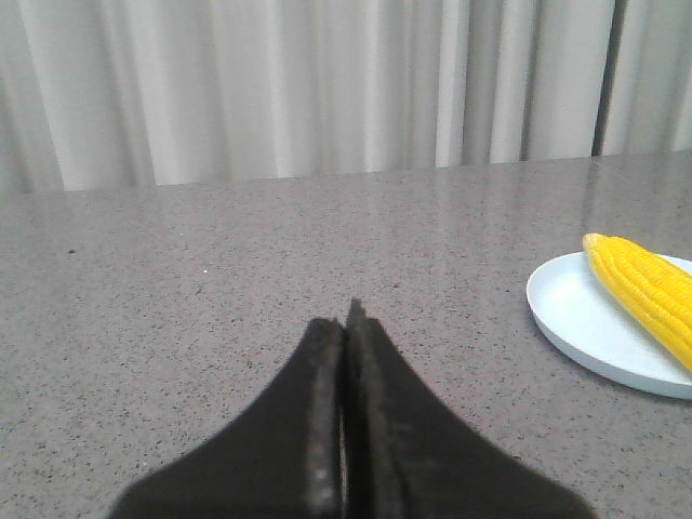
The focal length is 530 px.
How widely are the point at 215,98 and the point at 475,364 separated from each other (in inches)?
20.97

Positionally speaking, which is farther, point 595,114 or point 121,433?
point 595,114

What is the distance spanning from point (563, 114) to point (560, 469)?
629 mm

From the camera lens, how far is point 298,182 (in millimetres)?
763

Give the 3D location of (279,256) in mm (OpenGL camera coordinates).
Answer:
(-70, -22, -547)

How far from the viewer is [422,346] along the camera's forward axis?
0.401m

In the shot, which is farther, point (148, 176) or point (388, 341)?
point (148, 176)

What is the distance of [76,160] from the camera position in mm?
739

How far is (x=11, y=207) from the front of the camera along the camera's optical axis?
71.1cm

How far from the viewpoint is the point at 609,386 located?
354 mm

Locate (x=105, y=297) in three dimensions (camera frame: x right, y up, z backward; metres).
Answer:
(-0.220, -0.057, -0.486)

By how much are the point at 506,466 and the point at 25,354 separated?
444 mm

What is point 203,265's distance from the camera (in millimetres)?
536

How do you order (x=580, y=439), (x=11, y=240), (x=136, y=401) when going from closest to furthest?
(x=580, y=439) < (x=136, y=401) < (x=11, y=240)

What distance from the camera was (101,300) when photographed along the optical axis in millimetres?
482

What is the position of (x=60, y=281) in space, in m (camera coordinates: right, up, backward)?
(-0.278, -0.045, -0.517)

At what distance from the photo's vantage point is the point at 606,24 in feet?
2.442

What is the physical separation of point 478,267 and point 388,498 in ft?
1.503

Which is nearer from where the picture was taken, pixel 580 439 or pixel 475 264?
pixel 580 439

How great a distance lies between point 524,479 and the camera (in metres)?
0.063

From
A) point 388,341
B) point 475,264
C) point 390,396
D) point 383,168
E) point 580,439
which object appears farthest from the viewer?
point 383,168

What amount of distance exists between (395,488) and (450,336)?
14.06 inches

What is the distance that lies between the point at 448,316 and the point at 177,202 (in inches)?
16.60
